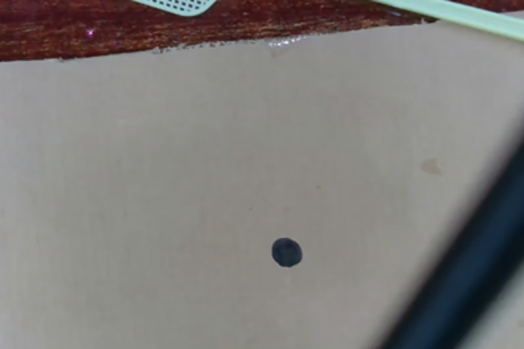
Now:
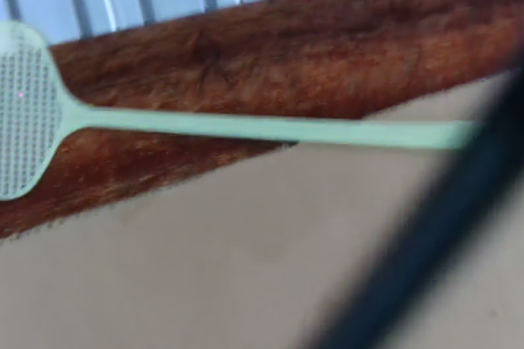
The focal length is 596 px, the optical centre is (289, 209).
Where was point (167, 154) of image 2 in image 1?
[322, 7]
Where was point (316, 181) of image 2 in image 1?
[445, 58]
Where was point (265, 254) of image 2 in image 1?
[386, 111]
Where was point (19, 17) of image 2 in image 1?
out of view
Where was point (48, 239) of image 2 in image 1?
[207, 56]
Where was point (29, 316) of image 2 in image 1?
[176, 118]
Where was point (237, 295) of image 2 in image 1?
[355, 141]
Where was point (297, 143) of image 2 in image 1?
[436, 20]
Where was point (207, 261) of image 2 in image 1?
[335, 105]
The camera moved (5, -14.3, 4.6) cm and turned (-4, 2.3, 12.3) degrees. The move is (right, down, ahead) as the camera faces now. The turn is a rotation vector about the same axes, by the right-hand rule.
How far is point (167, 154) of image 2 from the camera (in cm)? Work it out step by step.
Same point in image 1: (322, 7)
Lens distortion: small
Corrected for the turn = (322, 7) rotated by (4, -2.3, -12.3) degrees = (249, -40)
Parallax in y = -40 − 154 = -194 px
Pixels from centre = -40 − 209 = -249 px
Depth = (focal length × move down − pixels from centre × move ahead) / parallax = (596 × (-14.3) − (-249) × 4.6) / (-194) = (-8522.8 − (-1145.4)) / (-194) = -7377.4 / (-194) = 38.0 cm
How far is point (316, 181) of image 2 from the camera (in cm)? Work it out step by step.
Same point in image 1: (445, 58)
Lens distortion: small
Corrected for the turn = (445, 58) rotated by (4, -2.3, -12.3) degrees = (382, -13)
Parallax in y = -13 − 181 = -194 px
Pixels from centre = -13 − 209 = -222 px
Depth = (focal length × move down − pixels from centre × move ahead) / parallax = (596 × (-14.3) − (-222) × 4.6) / (-194) = (-8522.8 − (-1021.2)) / (-194) = -7501.6 / (-194) = 38.7 cm
